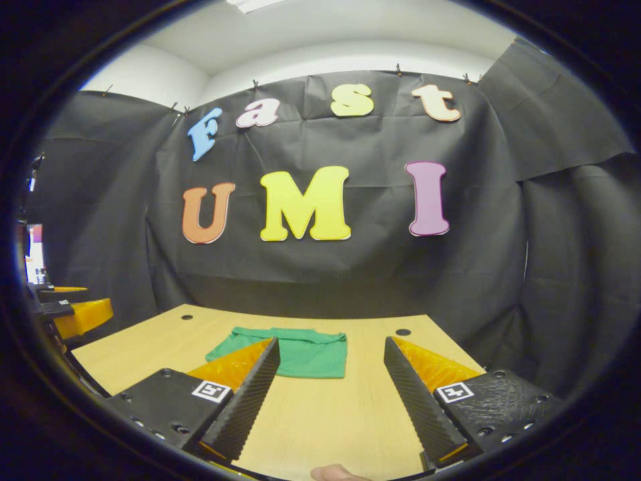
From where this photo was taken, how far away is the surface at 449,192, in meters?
Along the camera's viewing axis, the surface at 449,192 is 0.667 m out.

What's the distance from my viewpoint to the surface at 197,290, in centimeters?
The estimated depth of the surface at 197,290 from the camera is 85.0 cm.

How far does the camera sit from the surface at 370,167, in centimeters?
From the lens, the surface at 370,167 is about 74.7 cm away.

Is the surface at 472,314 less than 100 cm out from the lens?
yes

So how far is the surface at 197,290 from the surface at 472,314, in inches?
The actual distance between the surface at 197,290 and the surface at 472,314 is close to 46.8 in.

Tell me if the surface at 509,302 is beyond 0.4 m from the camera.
yes

